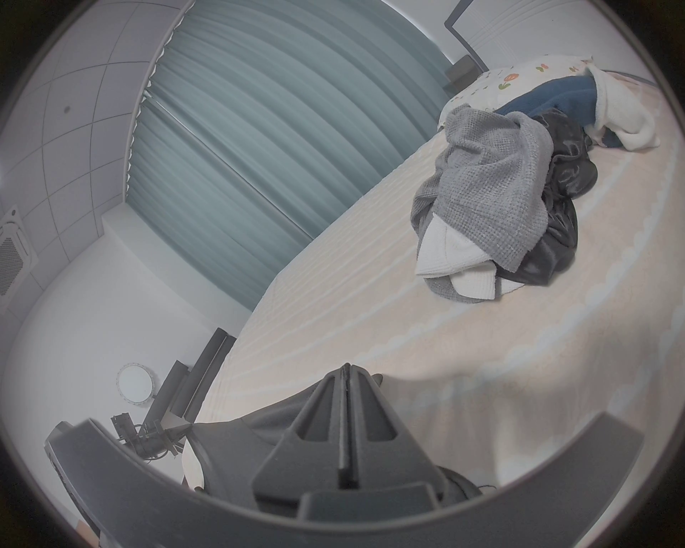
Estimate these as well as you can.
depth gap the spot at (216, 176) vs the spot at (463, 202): 1.271 m
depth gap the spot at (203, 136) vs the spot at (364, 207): 0.366 m
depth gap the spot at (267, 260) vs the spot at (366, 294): 1.610 m
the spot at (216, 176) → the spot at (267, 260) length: 1.005 m
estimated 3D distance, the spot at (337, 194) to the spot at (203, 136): 1.377 m
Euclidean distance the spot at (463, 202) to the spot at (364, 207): 0.723 m
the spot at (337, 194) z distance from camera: 1.423 m
